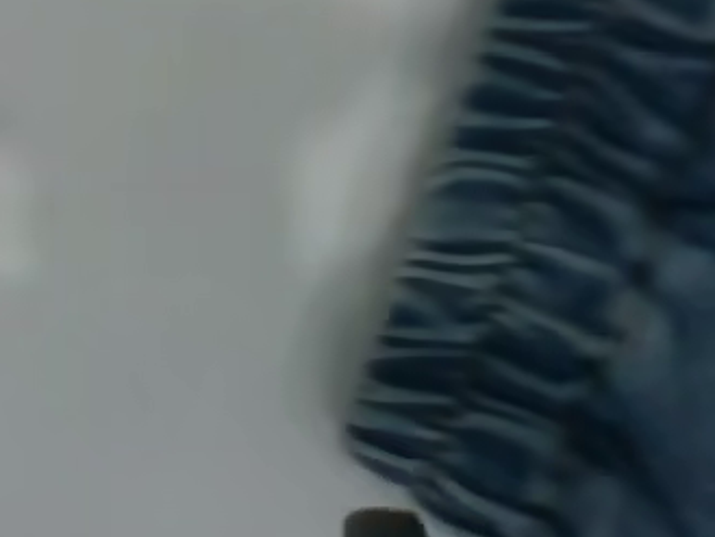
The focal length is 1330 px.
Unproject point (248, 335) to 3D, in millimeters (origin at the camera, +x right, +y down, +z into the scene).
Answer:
(-21, 13, 253)

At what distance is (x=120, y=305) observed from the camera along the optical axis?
0.810 ft

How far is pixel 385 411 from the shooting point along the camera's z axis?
0.25m

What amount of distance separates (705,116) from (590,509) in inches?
3.02

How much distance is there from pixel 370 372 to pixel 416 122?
4.9cm

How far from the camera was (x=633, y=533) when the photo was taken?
0.851ft

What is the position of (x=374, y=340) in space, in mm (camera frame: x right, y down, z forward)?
(3, 14, 250)

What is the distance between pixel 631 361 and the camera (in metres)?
0.26

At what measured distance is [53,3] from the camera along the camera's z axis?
0.24 m

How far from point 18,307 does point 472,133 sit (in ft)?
0.30

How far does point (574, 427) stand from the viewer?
0.834ft

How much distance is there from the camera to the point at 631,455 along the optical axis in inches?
10.14

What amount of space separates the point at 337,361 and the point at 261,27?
65mm

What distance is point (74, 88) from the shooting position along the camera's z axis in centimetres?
24.2

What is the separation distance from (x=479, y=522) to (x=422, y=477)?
0.01m

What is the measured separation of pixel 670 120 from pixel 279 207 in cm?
7.4

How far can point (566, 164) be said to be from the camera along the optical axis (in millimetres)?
251

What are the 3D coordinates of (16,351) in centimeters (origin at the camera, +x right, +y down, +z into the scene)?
(-6.3, 1.5, 24.3)
